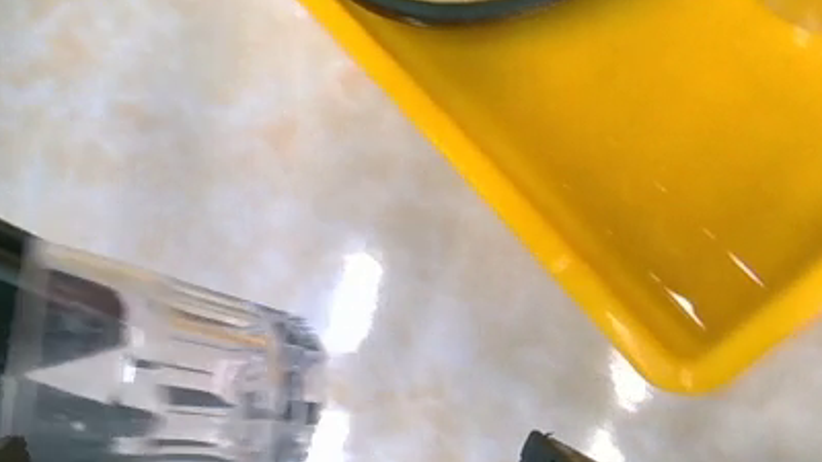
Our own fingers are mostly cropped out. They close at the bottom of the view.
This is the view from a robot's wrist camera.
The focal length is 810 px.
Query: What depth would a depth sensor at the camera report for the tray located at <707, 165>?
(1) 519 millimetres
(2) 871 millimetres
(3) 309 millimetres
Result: 3
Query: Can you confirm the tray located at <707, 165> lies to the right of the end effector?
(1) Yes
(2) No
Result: 1
